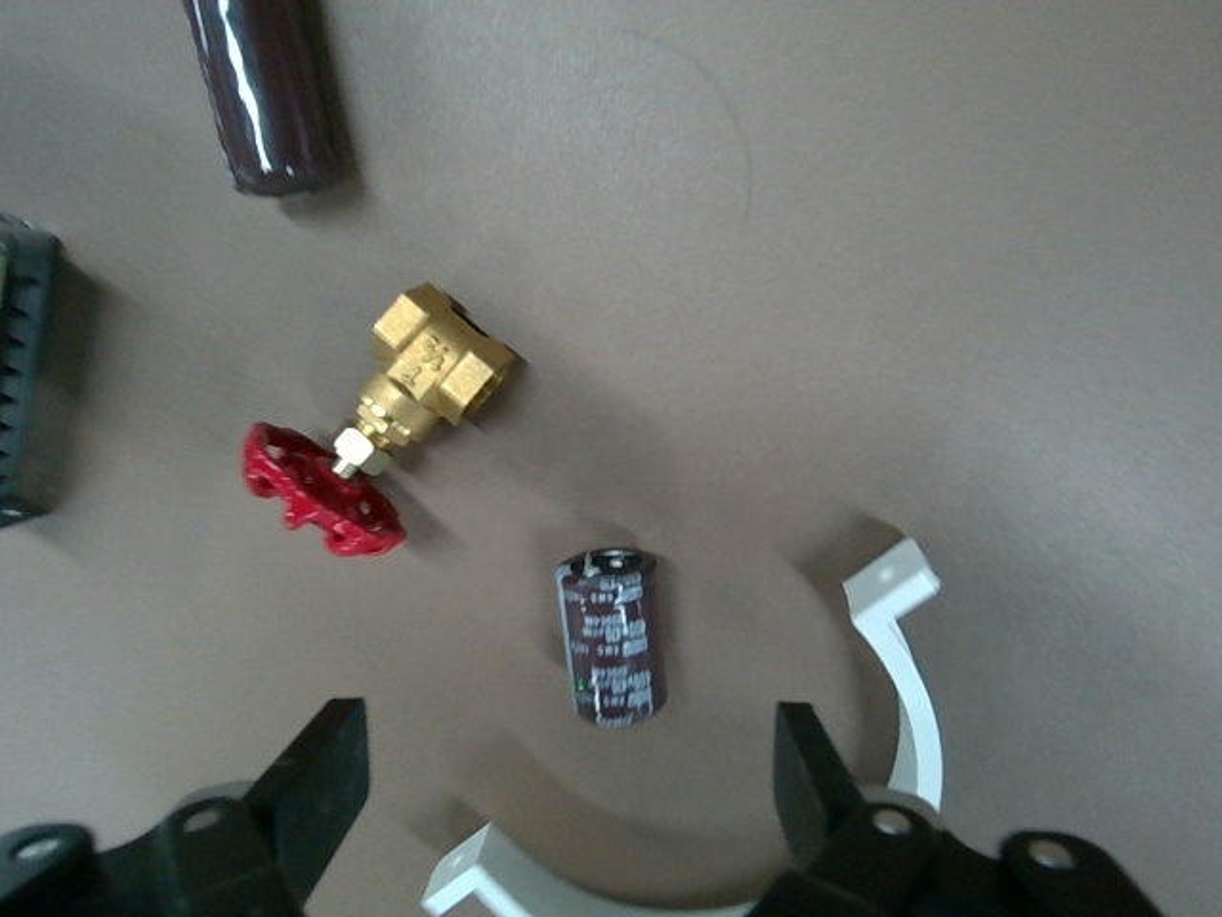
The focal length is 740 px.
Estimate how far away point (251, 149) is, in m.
0.194
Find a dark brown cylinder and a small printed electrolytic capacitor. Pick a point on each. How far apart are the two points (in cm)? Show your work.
Dark brown cylinder: at (268, 94), depth ≈ 19.4 cm
Small printed electrolytic capacitor: at (613, 637), depth ≈ 21.4 cm
Offset across the image ≈ 17.3 cm
Depth offset = 21.4 − 19.4 = 2.0 cm
Total distance = √(offset across the image² + depth offset²) = √(17.3² + 2.0²) = 17.4 cm
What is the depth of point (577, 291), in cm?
21.8
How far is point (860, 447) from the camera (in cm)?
21.8
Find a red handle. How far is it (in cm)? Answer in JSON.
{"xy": [333, 495], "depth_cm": 20.6}
